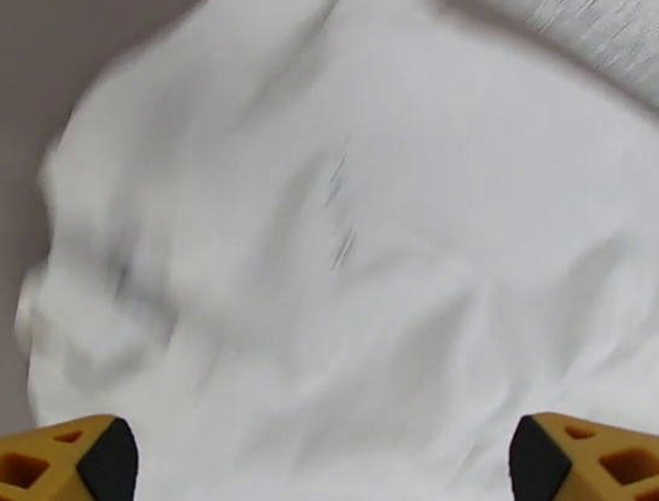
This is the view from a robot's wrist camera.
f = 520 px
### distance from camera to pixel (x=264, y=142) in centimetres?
~32.0 cm

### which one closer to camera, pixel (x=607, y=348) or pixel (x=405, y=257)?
pixel (x=405, y=257)

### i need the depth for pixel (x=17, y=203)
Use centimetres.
~24.6 cm

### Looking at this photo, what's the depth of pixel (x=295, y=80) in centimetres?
~34.1 cm

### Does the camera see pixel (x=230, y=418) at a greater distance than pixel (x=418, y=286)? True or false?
false

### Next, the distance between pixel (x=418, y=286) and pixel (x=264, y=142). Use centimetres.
~14.0 cm

